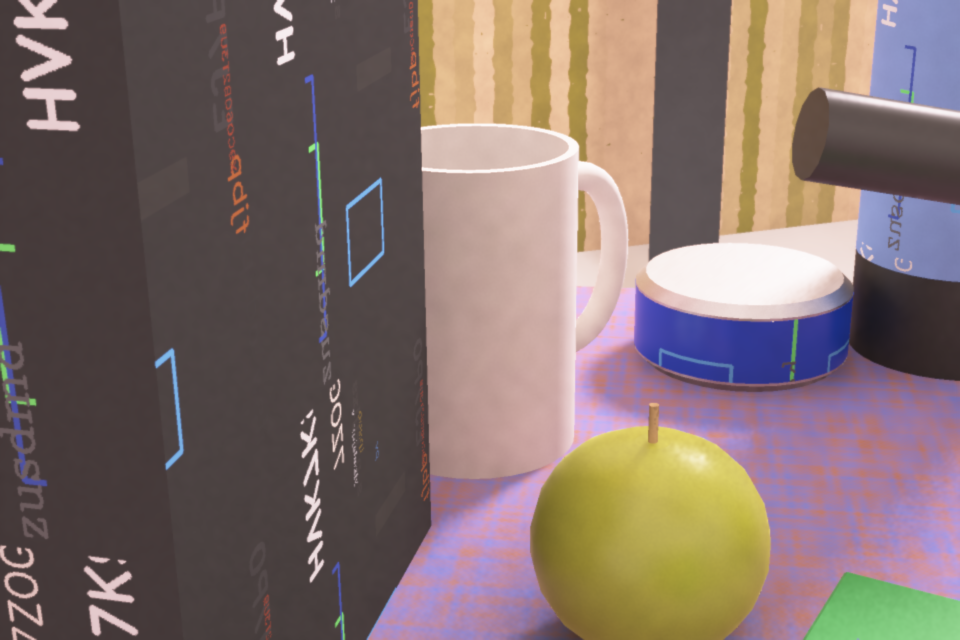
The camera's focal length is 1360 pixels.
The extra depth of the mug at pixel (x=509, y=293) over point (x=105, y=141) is 8.4 inches.
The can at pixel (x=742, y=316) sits 19.7 inches from the camera.
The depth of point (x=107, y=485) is 9.4 inches.
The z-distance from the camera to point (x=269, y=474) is 11.1 inches.
